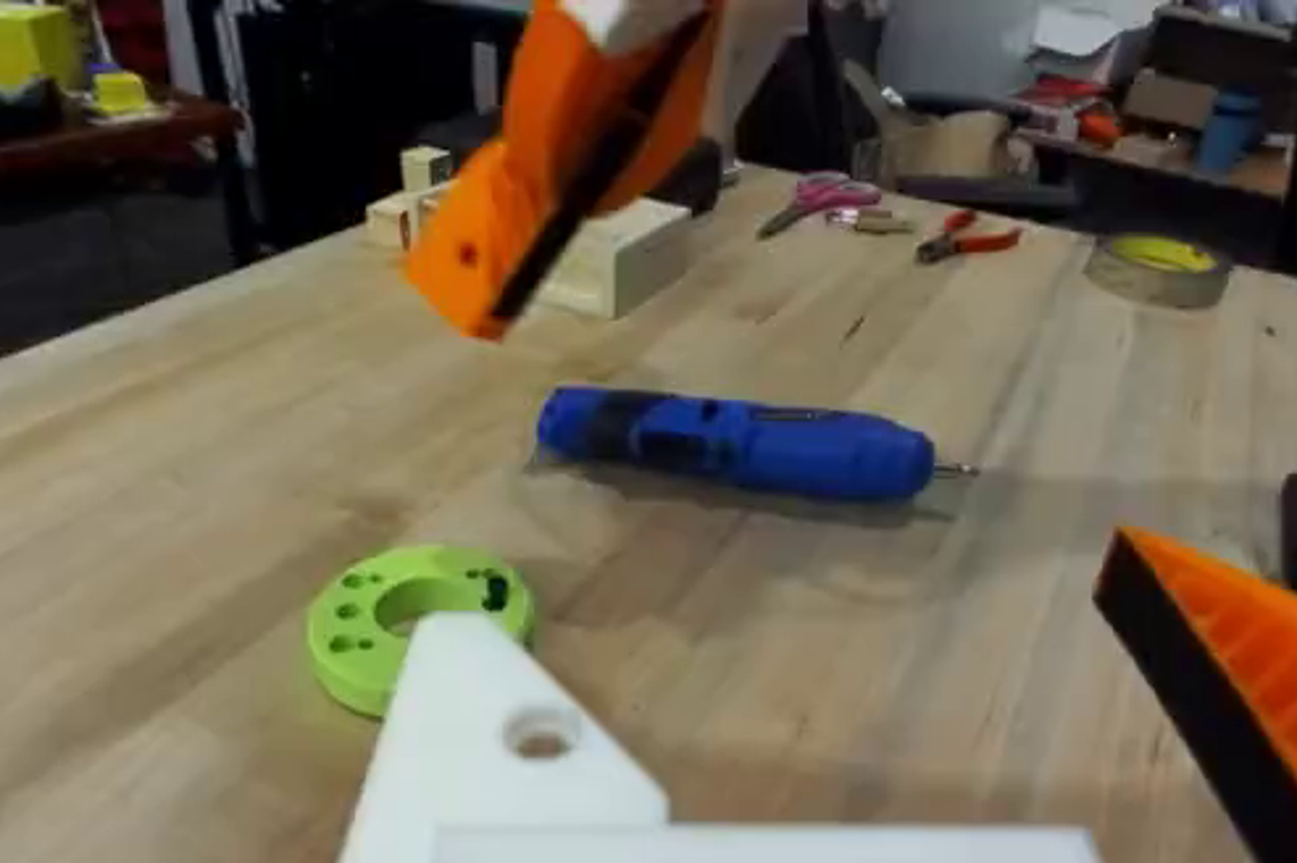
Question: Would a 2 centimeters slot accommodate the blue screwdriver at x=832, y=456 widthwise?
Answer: No.

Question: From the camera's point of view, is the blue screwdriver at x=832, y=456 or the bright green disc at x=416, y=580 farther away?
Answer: The blue screwdriver.

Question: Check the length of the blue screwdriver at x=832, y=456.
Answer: 24.3 centimeters.

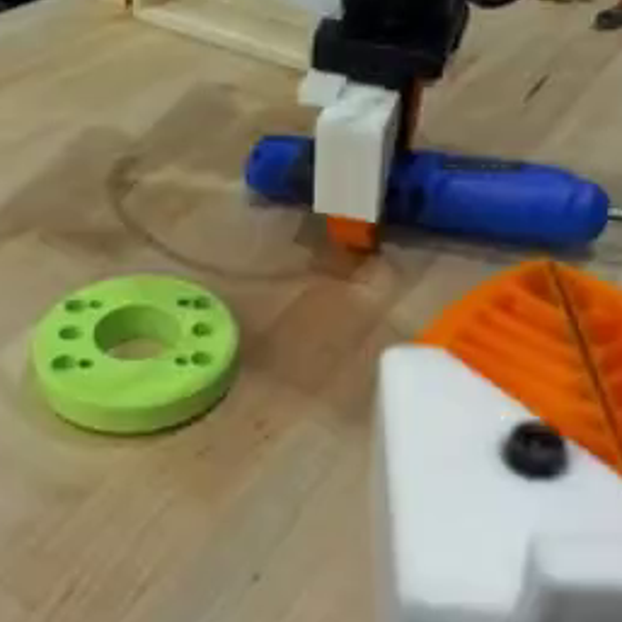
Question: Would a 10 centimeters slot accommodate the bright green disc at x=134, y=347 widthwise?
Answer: Yes.

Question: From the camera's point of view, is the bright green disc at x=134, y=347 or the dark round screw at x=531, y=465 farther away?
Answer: The bright green disc.

